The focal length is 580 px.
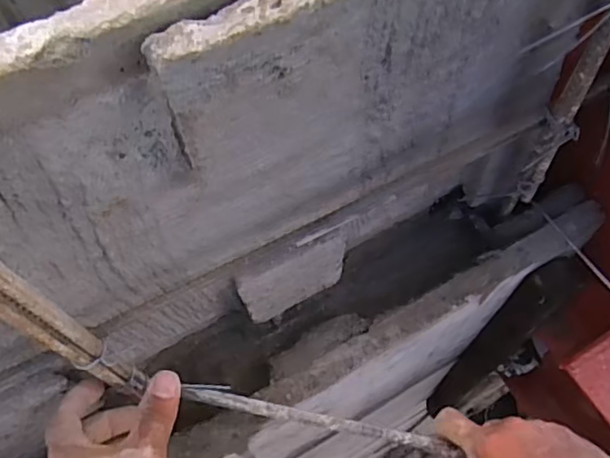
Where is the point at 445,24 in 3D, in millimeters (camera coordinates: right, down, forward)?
(83, -120, 341)

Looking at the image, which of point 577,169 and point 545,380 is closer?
point 577,169

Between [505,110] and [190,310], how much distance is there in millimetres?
316

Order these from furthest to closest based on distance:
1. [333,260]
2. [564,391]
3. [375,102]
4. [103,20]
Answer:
[564,391], [333,260], [375,102], [103,20]

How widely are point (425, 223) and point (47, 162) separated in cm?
42.5

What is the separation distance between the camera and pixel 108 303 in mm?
398

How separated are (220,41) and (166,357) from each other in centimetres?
38.7

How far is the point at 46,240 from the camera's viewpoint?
310mm

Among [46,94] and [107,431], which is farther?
[107,431]

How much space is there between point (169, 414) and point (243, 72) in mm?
254

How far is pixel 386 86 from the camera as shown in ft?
1.182

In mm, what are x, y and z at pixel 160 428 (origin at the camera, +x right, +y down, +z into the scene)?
(-96, 133, 384)

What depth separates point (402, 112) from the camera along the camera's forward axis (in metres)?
0.401

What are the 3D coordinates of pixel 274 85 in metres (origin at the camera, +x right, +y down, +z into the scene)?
(-0.014, -0.066, 0.266)

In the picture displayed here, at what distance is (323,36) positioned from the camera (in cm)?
25.7

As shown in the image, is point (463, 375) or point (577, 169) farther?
point (463, 375)

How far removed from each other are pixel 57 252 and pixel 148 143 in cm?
8.8

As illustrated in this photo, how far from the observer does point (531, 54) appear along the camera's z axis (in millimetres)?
430

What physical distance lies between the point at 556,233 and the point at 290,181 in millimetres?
319

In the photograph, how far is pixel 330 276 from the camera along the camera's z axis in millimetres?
529

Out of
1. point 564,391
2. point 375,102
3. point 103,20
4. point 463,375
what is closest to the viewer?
point 103,20

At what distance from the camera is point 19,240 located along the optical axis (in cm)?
29.9

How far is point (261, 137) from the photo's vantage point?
29.4 centimetres
